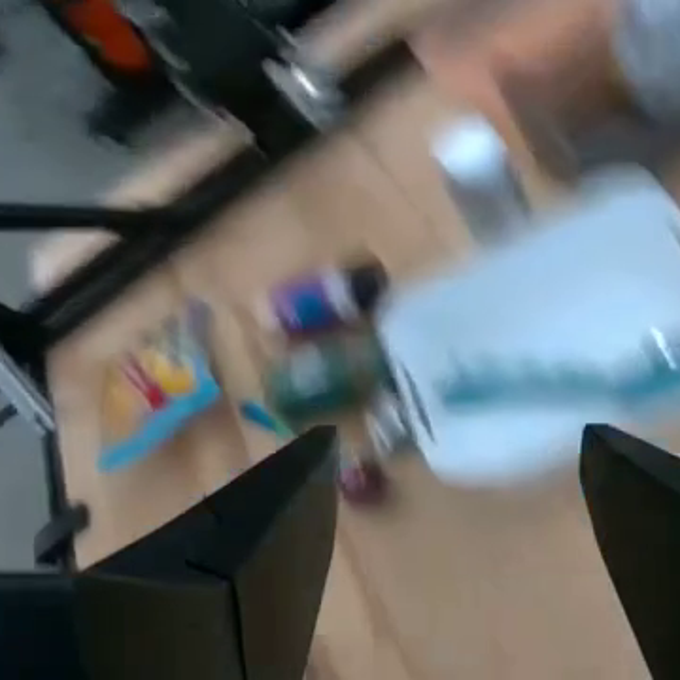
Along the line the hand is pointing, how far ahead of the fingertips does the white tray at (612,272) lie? 33.5 cm
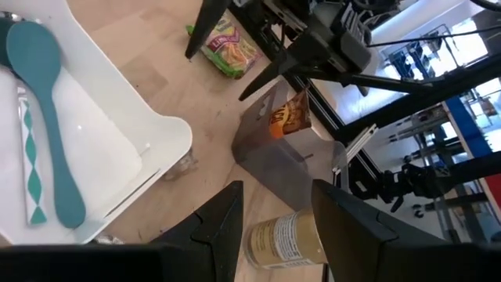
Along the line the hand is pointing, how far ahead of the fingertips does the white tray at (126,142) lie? 14.7 cm
